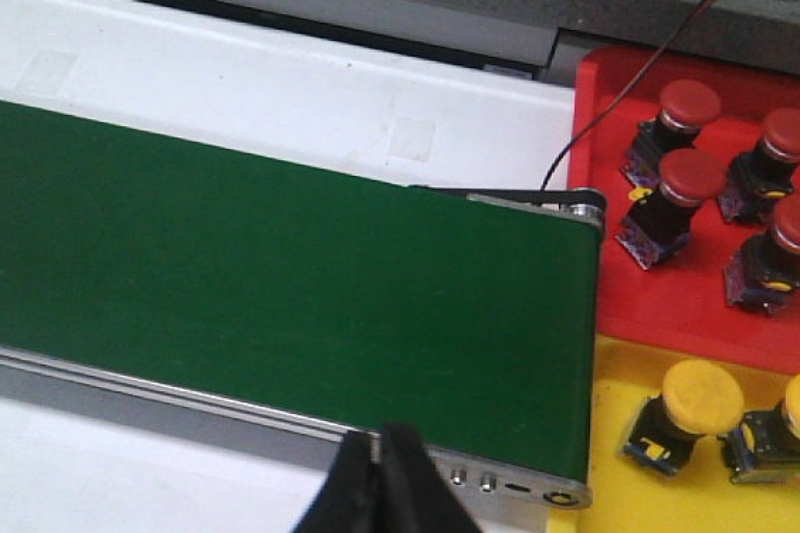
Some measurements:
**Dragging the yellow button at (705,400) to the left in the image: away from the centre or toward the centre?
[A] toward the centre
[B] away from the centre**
[A] toward the centre

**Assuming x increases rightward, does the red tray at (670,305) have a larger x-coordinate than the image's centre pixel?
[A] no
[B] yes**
[B] yes

